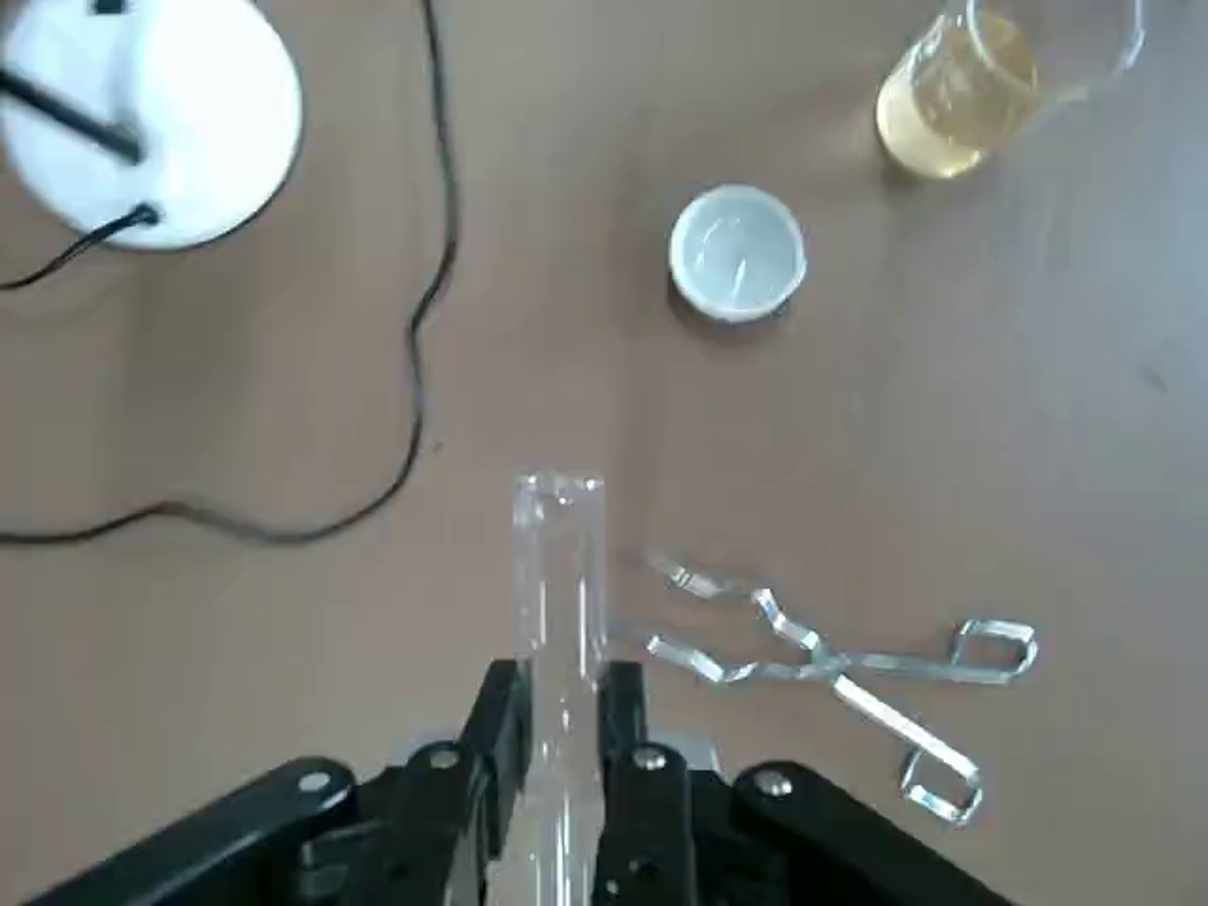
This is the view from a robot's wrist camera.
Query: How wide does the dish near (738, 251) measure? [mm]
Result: 69 mm
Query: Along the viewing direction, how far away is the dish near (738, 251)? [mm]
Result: 370 mm
